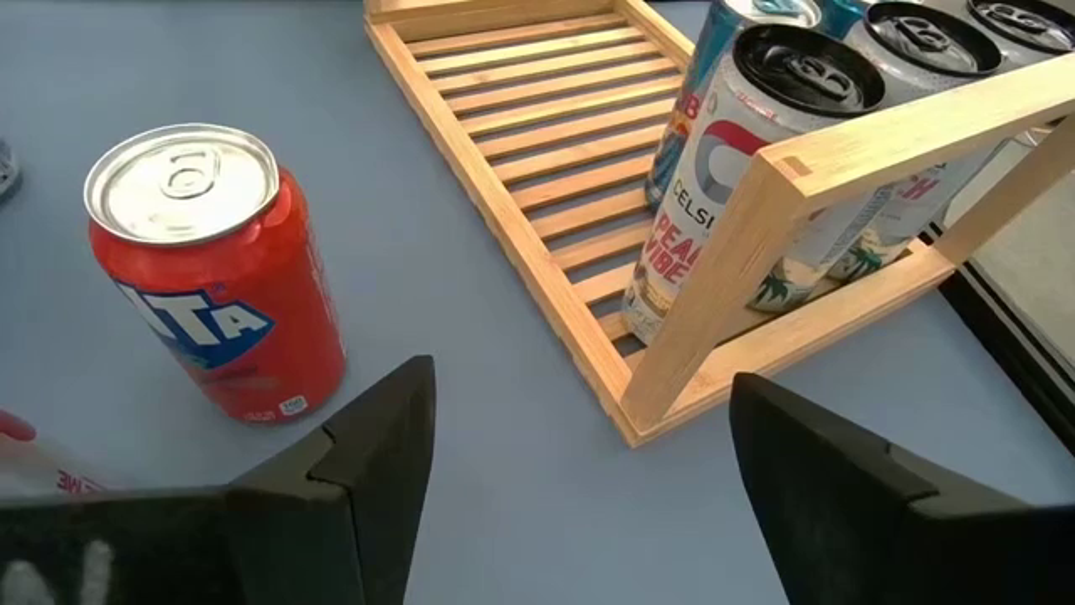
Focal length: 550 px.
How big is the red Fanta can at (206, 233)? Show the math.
True span ≈ 12.8 cm
Edge pixels: (129, 137), (335, 392)
Span in pixels = √((335 - 129)² + (392 - 137)²) = 328 px
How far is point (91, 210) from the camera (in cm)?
15.7
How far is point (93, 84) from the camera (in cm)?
36.7
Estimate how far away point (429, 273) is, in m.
0.313
